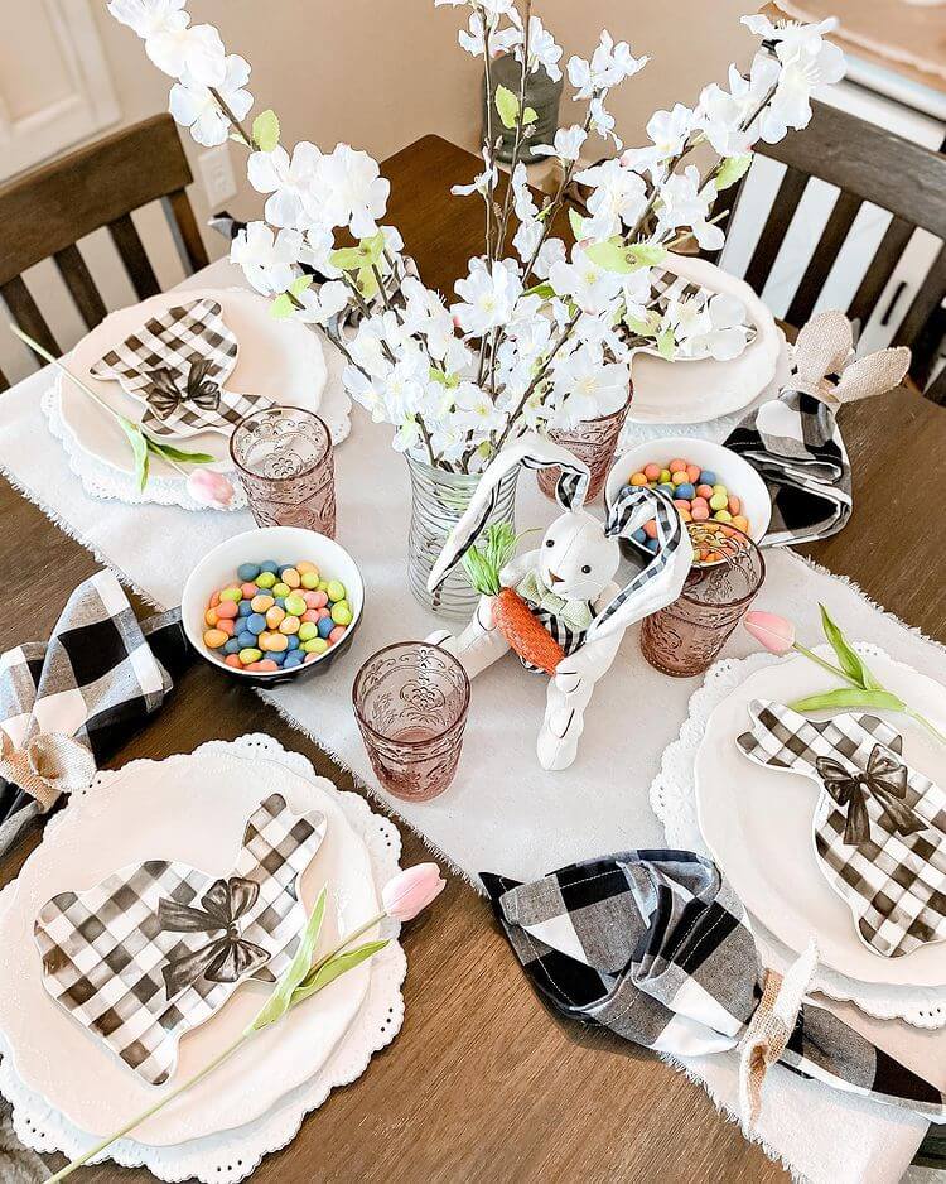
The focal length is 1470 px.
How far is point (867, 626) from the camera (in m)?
1.21
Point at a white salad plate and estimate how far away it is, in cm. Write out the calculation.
Position in the image: (255, 371)
Edges: (58, 409), (318, 338)
Size in pixels = √((318 − 58)² + (409 − 338)²) = 270 px
Real size ≈ 24.5 cm
Depth = focal length × real size / size in pixels = 1470 × 24.5 / 270 = 133.4 cm
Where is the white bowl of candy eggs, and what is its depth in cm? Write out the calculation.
Position in the image: (273, 603)
Edges: (182, 622), (363, 585)
Size in pixels = √((363 − 182)² + (622 − 585)²) = 185 px
Real size ≈ 14.3 cm
Depth = focal length × real size / size in pixels = 1470 × 14.3 / 185 = 113.6 cm
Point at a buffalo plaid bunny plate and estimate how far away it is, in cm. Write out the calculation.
Position in the image: (177, 938)
Edges: (66, 1009), (326, 827)
Size in pixels = √((326 − 66)² + (1009 − 827)²) = 317 px
Real size ≈ 21.7 cm
Depth = focal length × real size / size in pixels = 1470 × 21.7 / 317 = 100.6 cm
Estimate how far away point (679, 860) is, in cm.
105.3
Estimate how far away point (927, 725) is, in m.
1.11
